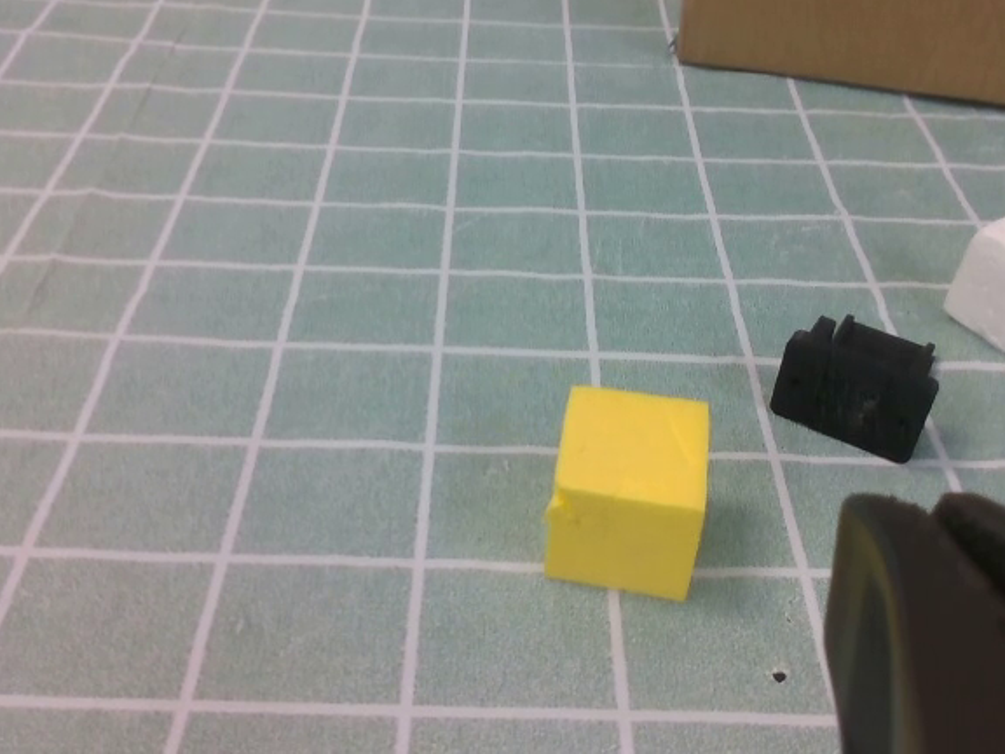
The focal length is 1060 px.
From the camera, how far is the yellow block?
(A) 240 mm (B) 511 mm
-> A
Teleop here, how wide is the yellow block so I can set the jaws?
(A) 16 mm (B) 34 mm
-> B
